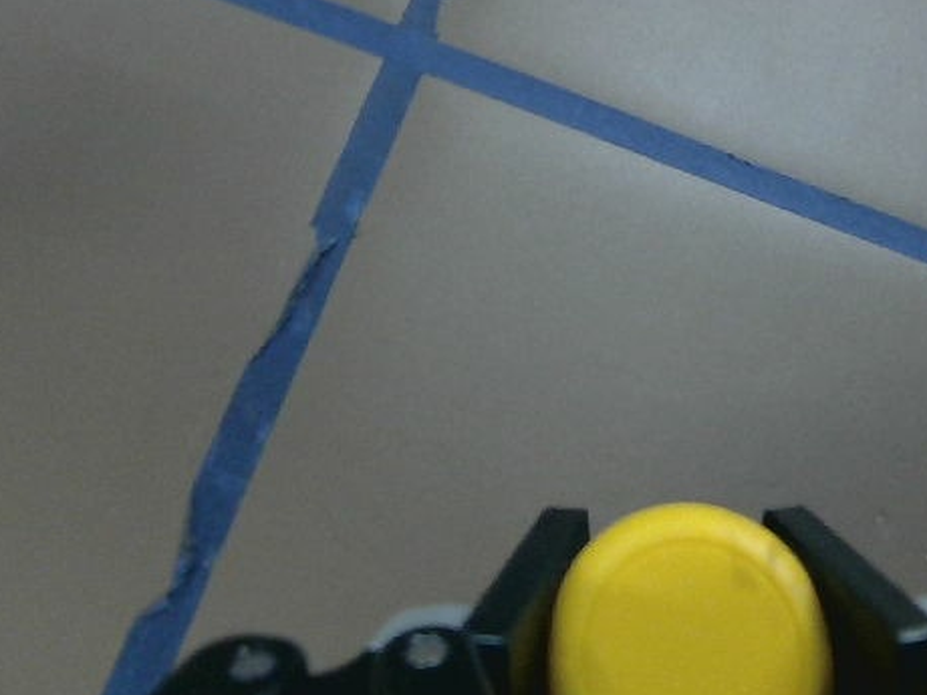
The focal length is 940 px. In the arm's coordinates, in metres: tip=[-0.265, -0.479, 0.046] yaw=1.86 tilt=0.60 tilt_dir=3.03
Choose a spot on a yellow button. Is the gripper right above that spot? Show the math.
Yellow button: pixel (690, 605)
Where the gripper would land: (604, 575)
Gap right in the image: about -0.011 m, ignoring height (the point only appears right of the landing spot because of the viewpoint)
Gap up in the image: about -0.010 m
Image right, in the arm's axes = (cos(yaw), sin(yaw)) = (cos(1.86), sin(1.86)) = (-0.285, 0.958)
Image up, in the arm's axes = (-sin(yaw), cos(yaw)) = (-0.958, -0.285)
Move = gap right * image right + gap up * image up = -0.011 * (-0.285, 0.958) + (-0.010) * (-0.958, -0.285) = (0.013, -0.008) m
New position = tip + move = (-0.265, -0.479) + (0.013, -0.008) = (-0.252, -0.487) m
Distance to move = sqrt(0.013^2 + (-0.008)^2) = 0.015 m
Lined up (within 0.02 m)? 0.015 < 0.02, so yes
